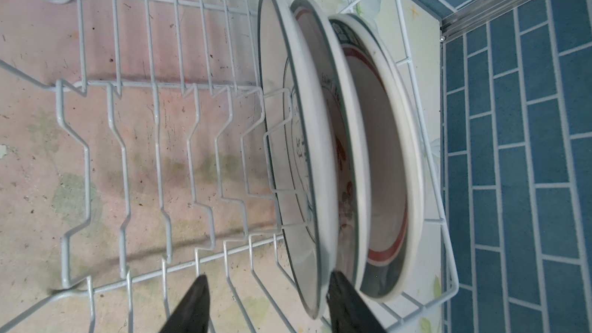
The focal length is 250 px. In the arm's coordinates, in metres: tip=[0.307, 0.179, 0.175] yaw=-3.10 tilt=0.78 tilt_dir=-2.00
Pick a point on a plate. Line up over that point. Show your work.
Plate: at (309, 166)
Spot straight below the gripper: (192, 234)
Error right in the image ≈ 0.020 m
Error up in the image ≈ 0.042 m
Image right, in the arm's axes = (cos(yaw), sin(yaw)) = (cos(-3.10), sin(-3.10)) = (-0.999, -0.042)
Image up, in the arm's axes = (-sin(yaw), cos(yaw)) = (0.042, -0.999)
Move = error right × image right + error up × image up = 0.020 × (-0.999, -0.042) + 0.042 × (0.042, -0.999) = (-0.018, -0.043) m
New position = tip + move = (0.307, 0.179) + (-0.018, -0.043) = (0.289, 0.136) m
Distance to move = √((-0.018)² + (-0.043)²) = 0.047 m
Lined up to begin with (within 0.02 m)? 0.047 ≥ 0.02, so no
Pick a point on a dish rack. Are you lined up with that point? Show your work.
Dish rack: at (77, 283)
Spot straight below the gripper: (192, 234)
Error right in the image ≈ -0.086 m
Error up in the image ≈ -0.029 m
Image right, in the arm's axes = (cos(yaw), sin(yaw)) = (cos(-3.10), sin(-3.10)) = (-0.999, -0.042)
Image up, in the arm's axes = (-sin(yaw), cos(yaw)) = (0.042, -0.999)
Move = error right × image right + error up × image up = -0.086 × (-0.999, -0.042) + (-0.029) × (0.042, -0.999) = (0.085, 0.033) m
New position = tip + move = (0.307, 0.179) + (0.085, 0.033) = (0.392, 0.212) m
Distance to move = √(0.085² + 0.033²) = 0.091 m
Lined up (within 0.02 m)? 0.091 ≥ 0.02, so no
